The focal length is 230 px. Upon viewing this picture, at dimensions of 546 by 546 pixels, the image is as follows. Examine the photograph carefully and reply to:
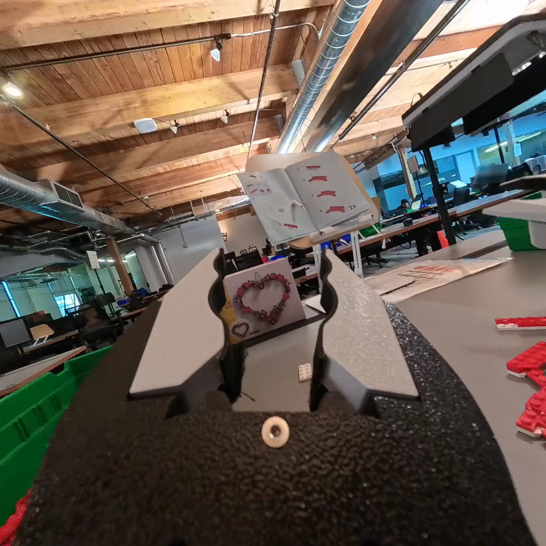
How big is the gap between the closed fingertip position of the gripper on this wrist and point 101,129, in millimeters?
3949

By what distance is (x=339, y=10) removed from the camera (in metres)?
1.957

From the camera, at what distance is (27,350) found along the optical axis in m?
3.112

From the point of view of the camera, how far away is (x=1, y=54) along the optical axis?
2.130m

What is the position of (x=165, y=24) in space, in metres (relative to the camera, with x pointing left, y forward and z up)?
(0.915, 1.958, 2.128)

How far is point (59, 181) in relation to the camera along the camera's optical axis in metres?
3.953

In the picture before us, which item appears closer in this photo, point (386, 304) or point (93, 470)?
point (93, 470)

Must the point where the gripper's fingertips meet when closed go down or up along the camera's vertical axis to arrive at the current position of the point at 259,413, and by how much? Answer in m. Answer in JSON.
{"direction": "down", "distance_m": 0.048}

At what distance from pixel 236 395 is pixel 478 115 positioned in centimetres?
96.8

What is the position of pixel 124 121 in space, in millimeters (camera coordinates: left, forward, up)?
(1909, 2937, 1949)

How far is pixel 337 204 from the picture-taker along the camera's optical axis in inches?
19.72

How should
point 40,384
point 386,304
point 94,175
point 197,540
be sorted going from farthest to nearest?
1. point 94,175
2. point 40,384
3. point 386,304
4. point 197,540

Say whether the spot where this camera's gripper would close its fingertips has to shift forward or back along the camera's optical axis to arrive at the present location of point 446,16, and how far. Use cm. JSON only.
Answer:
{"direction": "forward", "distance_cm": 273.6}

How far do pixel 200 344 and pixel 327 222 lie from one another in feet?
1.516

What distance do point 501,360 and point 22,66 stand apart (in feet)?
12.790

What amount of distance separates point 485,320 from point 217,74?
4.063m

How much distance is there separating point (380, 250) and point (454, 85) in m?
1.584

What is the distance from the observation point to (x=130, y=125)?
3.007 meters

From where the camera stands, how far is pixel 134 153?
406.4 centimetres

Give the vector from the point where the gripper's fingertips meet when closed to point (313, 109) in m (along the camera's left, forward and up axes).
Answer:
(-0.649, 3.494, 2.585)

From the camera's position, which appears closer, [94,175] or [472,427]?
[472,427]

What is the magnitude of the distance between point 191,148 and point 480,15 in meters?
5.147

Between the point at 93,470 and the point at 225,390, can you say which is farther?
the point at 225,390

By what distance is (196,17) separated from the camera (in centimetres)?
198.7

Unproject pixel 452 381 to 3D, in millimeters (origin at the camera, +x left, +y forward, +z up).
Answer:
(-50, 64, -30)

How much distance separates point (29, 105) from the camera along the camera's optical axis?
270.3 centimetres

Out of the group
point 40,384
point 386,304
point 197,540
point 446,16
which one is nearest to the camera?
point 197,540
